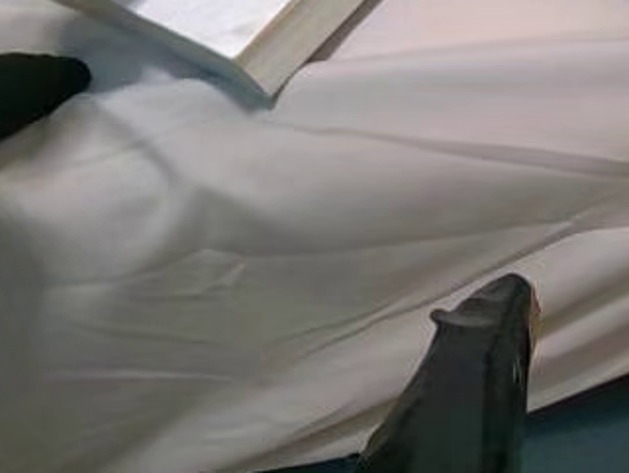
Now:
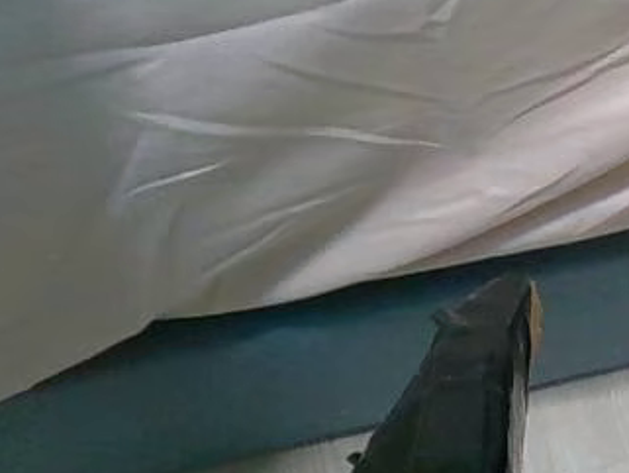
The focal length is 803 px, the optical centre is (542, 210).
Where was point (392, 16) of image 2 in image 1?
[182, 282]
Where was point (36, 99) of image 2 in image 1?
out of view
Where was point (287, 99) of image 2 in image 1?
[81, 344]
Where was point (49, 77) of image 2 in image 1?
out of view
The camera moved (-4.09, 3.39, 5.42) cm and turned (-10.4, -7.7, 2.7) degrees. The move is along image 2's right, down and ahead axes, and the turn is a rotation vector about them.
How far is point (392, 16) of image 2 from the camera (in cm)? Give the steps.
In image 1: (182, 282)
Lens distortion: small
With the camera's turn undone = (182, 282) rotated by (10.4, 7.7, -2.7) degrees = (306, 149)
Disparity in y = 149 − 16 = 133 px
Pixels from centre = 149 − 210 = -61 px
Depth = (focal length × move down − pixels from centre × move ahead) ÷ disparity = (803 × 3.39 − (-61) × 5.42) ÷ 133 = (2722.17 − (-330.62)) ÷ 133 = 3052.79 ÷ 133 = 23.0 cm
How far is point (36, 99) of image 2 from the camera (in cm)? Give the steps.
In image 1: out of view, so can't triangulate
Depth by eye ≈ 22.0 cm
